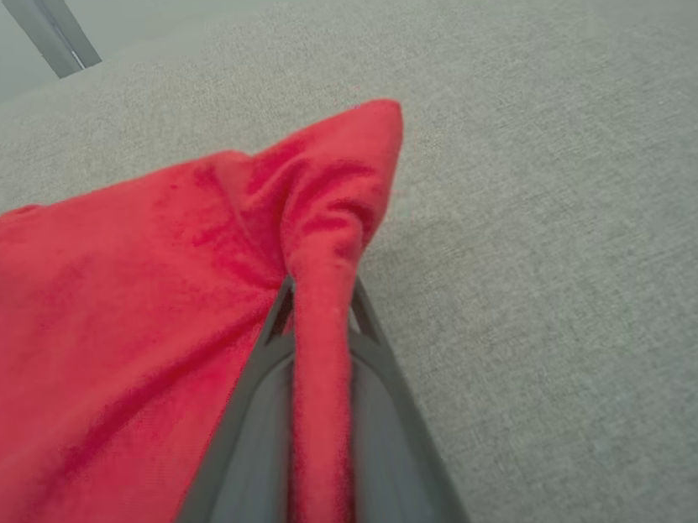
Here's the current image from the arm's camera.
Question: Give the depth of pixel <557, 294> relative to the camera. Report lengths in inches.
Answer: 5.6 inches

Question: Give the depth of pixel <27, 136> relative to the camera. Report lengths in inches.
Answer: 10.1 inches

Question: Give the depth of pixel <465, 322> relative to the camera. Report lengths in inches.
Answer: 5.6 inches

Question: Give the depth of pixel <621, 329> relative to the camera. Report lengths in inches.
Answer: 5.3 inches

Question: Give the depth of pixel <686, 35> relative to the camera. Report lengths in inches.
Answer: 8.0 inches

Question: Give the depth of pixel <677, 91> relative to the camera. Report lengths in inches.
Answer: 7.3 inches

